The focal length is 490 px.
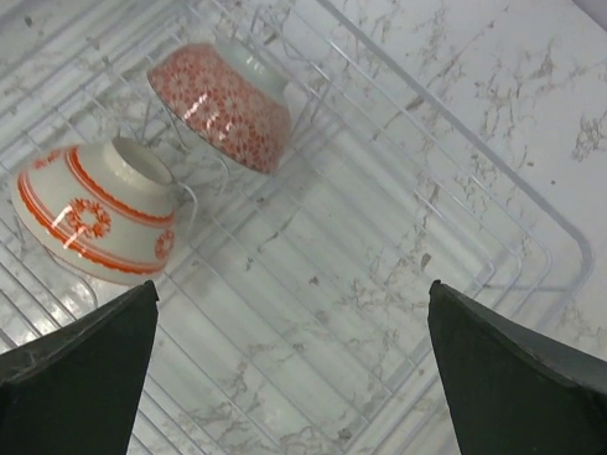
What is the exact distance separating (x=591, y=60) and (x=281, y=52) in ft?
1.034

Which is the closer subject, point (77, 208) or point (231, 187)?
point (77, 208)

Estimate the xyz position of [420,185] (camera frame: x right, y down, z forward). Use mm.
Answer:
(107, -38, 444)

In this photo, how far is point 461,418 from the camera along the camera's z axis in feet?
0.399

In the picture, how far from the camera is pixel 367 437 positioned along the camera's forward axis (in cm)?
39.6

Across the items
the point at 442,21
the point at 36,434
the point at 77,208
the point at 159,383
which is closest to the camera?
the point at 36,434

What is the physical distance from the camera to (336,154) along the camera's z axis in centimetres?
44.1

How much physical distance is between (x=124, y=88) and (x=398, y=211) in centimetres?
26.9

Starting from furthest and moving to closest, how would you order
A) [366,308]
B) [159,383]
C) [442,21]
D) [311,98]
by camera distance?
1. [442,21]
2. [311,98]
3. [366,308]
4. [159,383]

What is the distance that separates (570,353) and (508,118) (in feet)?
1.390

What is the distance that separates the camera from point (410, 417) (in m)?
0.402

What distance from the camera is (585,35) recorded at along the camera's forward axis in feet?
1.633

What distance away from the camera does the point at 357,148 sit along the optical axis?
0.445 meters

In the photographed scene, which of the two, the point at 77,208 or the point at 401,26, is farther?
the point at 401,26

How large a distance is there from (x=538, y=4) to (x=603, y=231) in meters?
0.241

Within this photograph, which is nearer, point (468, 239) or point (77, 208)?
point (77, 208)

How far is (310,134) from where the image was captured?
1.451ft

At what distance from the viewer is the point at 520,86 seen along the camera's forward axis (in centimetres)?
47.7

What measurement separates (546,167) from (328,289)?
0.241 metres

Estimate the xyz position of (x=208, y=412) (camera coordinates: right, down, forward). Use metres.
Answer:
(-0.076, 0.148, 0.386)

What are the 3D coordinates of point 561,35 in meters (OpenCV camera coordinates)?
(0.263, -0.196, 0.494)

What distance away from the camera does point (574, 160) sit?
0.467m

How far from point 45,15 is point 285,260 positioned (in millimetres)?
314
